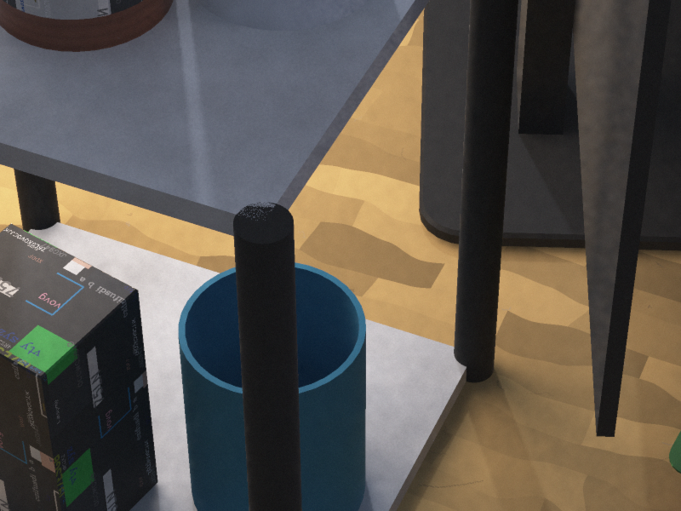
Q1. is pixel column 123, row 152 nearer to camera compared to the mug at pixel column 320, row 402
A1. yep

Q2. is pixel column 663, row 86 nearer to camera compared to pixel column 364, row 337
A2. nope

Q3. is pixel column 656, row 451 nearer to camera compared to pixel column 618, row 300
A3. nope

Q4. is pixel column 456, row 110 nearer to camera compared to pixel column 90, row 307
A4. nope

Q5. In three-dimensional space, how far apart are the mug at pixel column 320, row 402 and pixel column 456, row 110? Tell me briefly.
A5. That's roughly 13.0 in.

